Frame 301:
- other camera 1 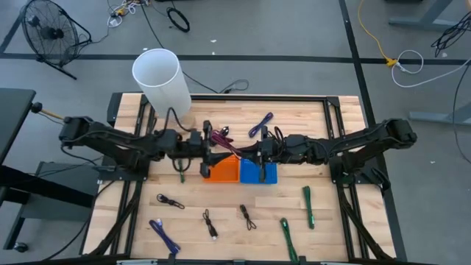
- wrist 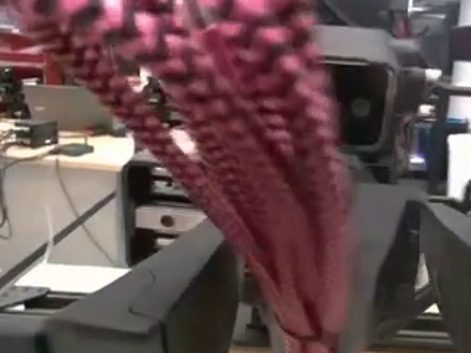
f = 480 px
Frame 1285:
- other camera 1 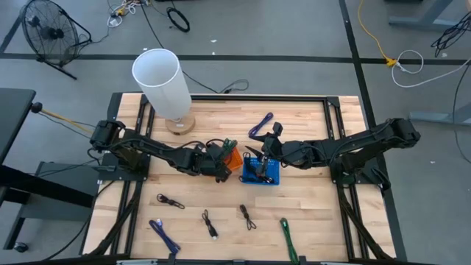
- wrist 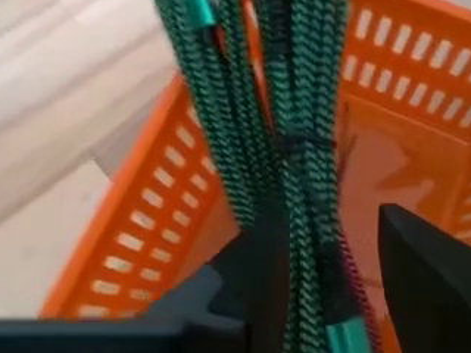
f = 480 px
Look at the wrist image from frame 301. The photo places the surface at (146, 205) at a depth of twenty-three centimetres.
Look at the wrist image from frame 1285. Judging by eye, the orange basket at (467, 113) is seventeen centimetres from the camera.
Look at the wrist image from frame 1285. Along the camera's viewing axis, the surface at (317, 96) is twelve centimetres out.
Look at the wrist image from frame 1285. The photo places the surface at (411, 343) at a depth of eight centimetres.
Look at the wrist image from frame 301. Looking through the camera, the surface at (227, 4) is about six centimetres away.
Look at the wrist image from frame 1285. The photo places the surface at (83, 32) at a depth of twenty-one centimetres.
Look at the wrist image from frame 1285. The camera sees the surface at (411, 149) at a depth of eighteen centimetres.
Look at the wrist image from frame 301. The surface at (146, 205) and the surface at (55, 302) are fifty-five centimetres apart.
